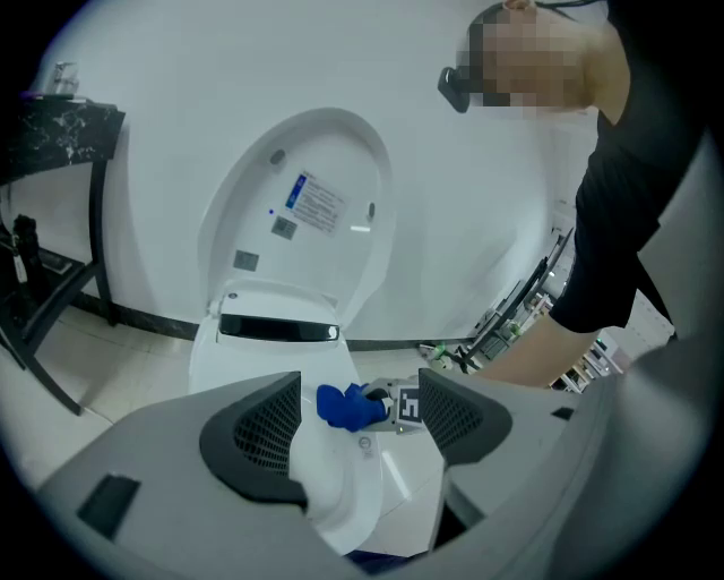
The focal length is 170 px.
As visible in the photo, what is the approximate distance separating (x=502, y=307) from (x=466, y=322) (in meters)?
0.948

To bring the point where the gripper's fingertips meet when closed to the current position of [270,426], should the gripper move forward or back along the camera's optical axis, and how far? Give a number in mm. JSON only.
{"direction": "back", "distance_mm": 55}

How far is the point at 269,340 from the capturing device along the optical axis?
33.9 cm

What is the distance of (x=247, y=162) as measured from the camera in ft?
0.760

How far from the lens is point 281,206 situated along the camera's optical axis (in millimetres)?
325

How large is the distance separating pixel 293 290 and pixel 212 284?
0.193 m

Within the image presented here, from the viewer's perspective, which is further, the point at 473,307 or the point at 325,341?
the point at 473,307

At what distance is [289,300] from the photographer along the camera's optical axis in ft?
1.387

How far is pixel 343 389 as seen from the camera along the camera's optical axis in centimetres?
39.4

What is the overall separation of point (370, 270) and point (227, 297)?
381mm

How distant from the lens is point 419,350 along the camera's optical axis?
5.295 ft

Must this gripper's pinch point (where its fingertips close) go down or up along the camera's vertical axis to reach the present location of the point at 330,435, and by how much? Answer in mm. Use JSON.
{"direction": "down", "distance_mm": 266}

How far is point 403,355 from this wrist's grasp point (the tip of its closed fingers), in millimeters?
1500

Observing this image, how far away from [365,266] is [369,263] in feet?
0.049

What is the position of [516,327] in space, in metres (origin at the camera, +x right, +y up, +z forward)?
(1.668, -0.425, 1.463)

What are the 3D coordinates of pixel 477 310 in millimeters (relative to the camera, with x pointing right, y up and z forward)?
(1376, -265, 1810)

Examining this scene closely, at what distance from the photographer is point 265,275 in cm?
36.7

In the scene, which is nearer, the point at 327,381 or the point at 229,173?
the point at 229,173

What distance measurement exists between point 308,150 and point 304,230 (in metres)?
0.179

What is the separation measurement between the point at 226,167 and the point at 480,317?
2.639 metres

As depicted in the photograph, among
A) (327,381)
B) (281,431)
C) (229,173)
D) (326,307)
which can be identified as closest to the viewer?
(281,431)

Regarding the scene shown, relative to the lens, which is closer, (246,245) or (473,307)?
(246,245)

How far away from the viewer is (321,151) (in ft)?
1.022

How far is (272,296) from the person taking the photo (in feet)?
1.302

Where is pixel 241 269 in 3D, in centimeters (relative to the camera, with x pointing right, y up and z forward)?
(-26.6, 4.4, 32.9)

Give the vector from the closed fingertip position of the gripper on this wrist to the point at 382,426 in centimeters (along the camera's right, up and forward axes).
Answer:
(3.1, -20.9, 16.3)

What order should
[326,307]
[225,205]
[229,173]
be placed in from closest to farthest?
[229,173] < [225,205] < [326,307]
